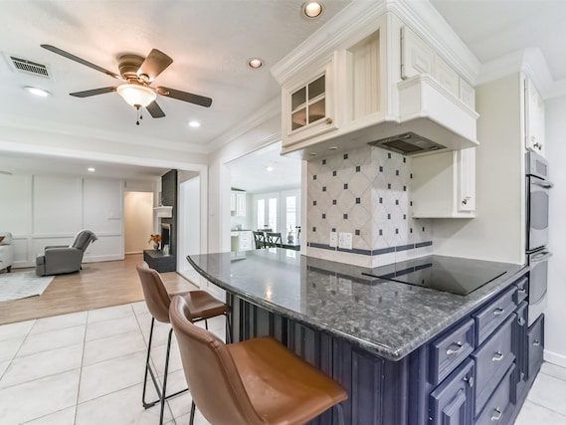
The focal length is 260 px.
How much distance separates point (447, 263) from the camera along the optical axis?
1787 millimetres

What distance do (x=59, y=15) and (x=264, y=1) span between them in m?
1.19

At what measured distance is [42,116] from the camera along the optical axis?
9.68 feet

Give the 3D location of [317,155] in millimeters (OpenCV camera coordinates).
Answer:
(254, -416, 1891)

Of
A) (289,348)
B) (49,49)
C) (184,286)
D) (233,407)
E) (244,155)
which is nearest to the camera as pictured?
(233,407)

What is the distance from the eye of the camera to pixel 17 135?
295cm

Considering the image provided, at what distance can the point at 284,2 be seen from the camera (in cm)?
137

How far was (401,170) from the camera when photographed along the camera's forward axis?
1.87 m

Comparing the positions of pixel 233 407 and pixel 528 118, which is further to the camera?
pixel 528 118

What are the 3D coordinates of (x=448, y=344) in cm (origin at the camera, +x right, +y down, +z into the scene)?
(55, 45, 87)

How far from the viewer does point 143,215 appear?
8.66 metres

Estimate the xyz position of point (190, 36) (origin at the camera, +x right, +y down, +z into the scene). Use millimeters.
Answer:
(-596, -1131, 1640)

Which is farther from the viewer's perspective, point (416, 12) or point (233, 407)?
point (416, 12)

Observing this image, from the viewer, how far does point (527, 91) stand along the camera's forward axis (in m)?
1.81

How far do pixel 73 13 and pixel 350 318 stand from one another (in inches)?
83.6

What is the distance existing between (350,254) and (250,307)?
742 mm

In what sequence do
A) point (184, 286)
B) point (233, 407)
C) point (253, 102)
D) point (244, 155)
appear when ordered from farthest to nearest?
point (184, 286)
point (244, 155)
point (253, 102)
point (233, 407)

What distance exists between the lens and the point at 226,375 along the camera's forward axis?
2.05ft

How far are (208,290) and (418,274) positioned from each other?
3.42 metres

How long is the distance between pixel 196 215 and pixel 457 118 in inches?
217

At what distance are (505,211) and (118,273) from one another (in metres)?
6.44

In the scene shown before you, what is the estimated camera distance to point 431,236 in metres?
2.13

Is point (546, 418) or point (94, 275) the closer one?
point (546, 418)
